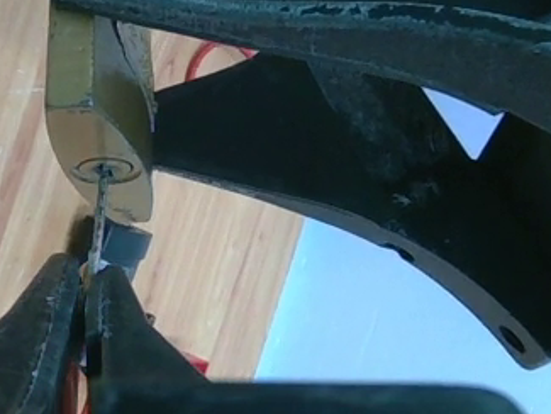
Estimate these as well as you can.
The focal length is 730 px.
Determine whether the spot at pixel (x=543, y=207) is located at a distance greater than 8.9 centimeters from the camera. Yes.
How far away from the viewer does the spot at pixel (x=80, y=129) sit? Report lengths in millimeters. 135 millimeters.
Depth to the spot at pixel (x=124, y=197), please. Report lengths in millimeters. 165 millimeters.
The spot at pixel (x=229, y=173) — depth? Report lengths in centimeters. 18.6 centimeters.
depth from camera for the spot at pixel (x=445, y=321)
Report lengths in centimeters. 72.2 centimeters.
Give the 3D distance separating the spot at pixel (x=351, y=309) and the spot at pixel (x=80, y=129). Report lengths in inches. 25.0 inches.
